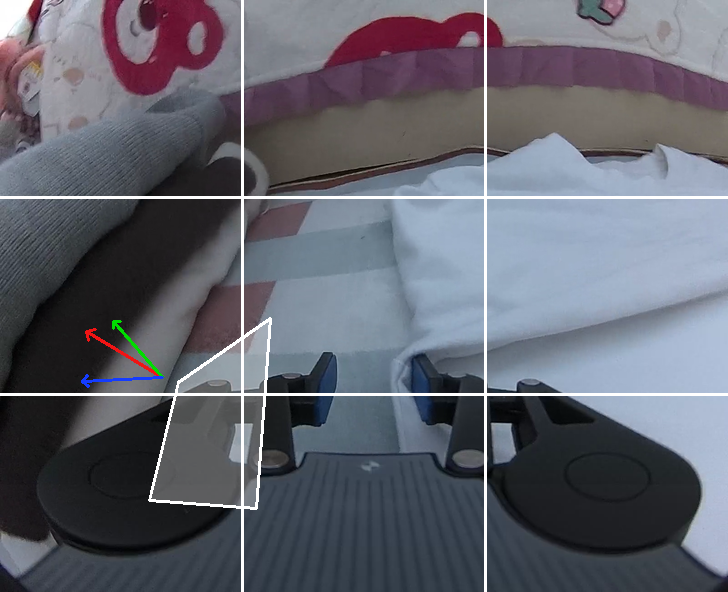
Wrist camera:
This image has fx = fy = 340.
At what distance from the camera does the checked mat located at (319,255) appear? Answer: approx. 27.0 cm
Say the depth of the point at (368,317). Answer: approx. 21.1 cm
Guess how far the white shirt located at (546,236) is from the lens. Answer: approx. 20.4 cm
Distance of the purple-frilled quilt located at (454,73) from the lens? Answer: approx. 28.5 cm
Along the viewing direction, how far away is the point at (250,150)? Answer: approx. 36.2 cm
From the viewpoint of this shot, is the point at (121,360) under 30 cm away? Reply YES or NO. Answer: YES
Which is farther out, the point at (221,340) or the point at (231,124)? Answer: the point at (231,124)
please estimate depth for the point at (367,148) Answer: approx. 35.7 cm
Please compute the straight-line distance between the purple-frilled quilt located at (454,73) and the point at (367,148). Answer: approx. 12.8 cm
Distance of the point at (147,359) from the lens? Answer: approx. 17.3 cm
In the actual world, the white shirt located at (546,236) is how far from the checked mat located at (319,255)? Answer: approx. 17.0 cm
